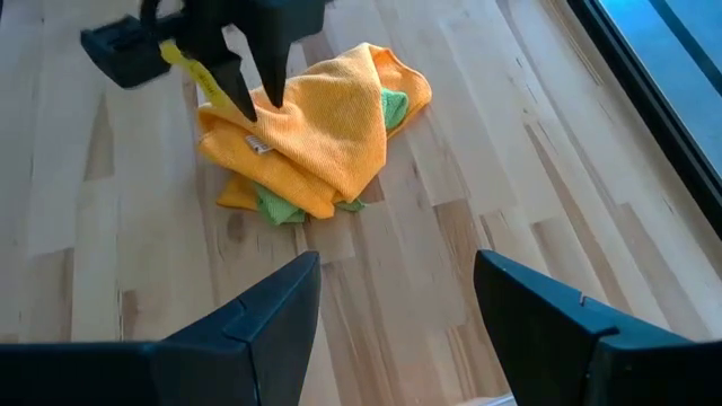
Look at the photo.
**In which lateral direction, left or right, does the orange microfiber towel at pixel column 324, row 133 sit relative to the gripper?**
Left.

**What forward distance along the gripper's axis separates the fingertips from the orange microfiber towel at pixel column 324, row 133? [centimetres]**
25.8 centimetres.

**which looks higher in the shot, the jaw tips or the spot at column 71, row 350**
The jaw tips.

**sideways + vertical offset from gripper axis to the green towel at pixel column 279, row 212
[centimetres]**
Left 9.2 centimetres; down 6.9 centimetres.

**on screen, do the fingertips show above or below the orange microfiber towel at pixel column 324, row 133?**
Below.

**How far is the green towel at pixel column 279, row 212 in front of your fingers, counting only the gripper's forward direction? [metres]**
0.214 metres.

